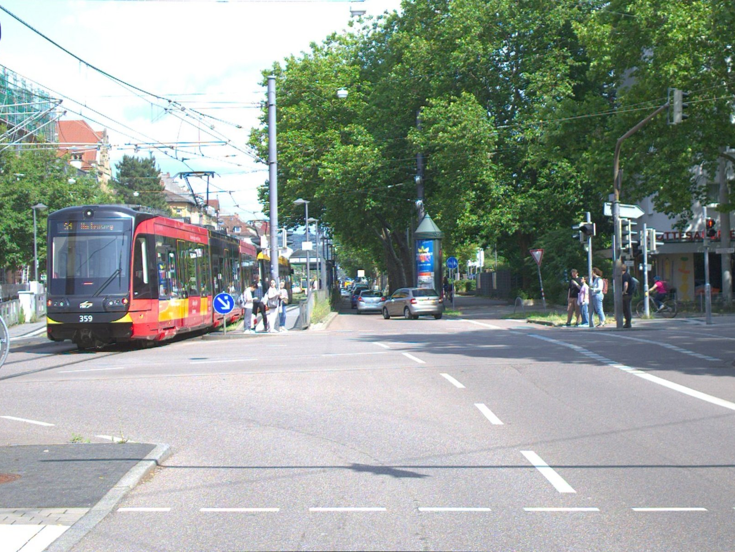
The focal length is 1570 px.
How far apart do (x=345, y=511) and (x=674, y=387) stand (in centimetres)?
1380

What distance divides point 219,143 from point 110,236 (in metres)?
12.3

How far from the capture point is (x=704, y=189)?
235ft

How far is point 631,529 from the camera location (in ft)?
31.5

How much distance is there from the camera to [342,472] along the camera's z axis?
12493 millimetres

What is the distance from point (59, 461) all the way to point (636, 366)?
16756mm

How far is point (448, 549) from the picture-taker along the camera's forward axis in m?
8.86

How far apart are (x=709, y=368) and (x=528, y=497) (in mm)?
17528

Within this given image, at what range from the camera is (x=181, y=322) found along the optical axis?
39578 mm

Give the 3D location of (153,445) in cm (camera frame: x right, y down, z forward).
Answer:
(-191, 150, 1404)

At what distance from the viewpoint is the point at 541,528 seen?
959 centimetres

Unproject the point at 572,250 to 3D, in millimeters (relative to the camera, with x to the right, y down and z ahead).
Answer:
(10266, -1288, 78977)

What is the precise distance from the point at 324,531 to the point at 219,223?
144 ft

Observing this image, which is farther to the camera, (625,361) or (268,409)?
(625,361)

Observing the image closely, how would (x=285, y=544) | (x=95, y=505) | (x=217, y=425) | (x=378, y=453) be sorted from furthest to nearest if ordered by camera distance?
(x=217, y=425) > (x=378, y=453) > (x=95, y=505) > (x=285, y=544)

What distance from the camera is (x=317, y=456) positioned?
13.7 m

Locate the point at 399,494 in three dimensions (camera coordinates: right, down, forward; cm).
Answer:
(23, 155, 1125)

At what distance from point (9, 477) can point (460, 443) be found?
4746mm

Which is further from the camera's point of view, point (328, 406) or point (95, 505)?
point (328, 406)

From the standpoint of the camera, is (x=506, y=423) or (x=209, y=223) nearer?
(x=506, y=423)

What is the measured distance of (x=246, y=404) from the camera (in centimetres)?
2016

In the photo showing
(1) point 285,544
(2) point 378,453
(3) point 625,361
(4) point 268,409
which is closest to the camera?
(1) point 285,544

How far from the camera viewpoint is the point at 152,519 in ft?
32.4
